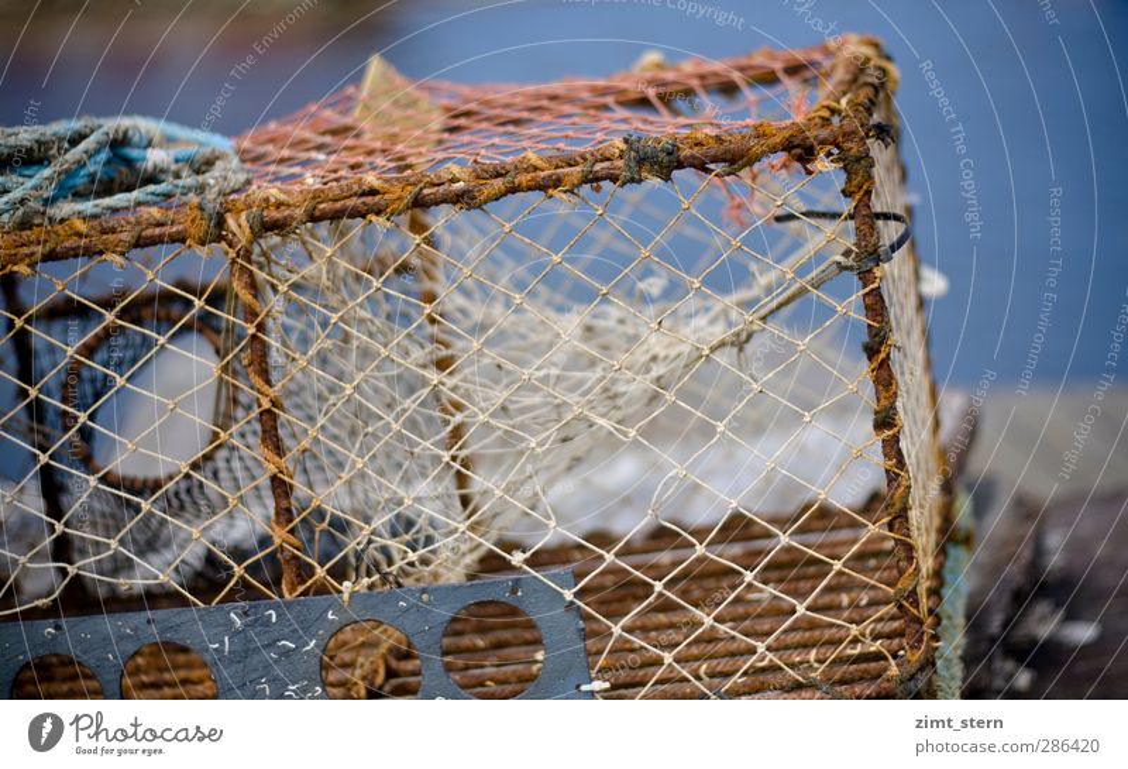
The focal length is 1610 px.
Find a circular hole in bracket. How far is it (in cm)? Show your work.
Location: (492, 651)
Endpoints: (447, 628), (539, 673)
Apparent size = √((539 − 447)² + (673 − 628)²) = 102 px
True size ≈ 6.0 cm
Distance = focal length × true size / apparent size = 1610 × 6.0 / 102 = 94.7 cm
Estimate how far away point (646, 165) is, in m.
0.738
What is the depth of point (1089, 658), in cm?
100.7
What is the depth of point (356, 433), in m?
0.936
